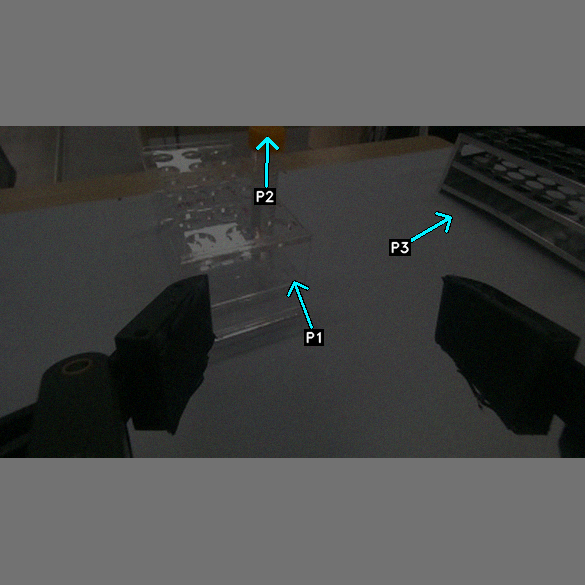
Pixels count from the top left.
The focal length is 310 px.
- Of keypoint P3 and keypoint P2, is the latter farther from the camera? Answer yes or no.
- No.
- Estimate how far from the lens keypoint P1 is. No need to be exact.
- 21 centimetres.
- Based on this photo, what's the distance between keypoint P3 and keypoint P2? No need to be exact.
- 28 centimetres.
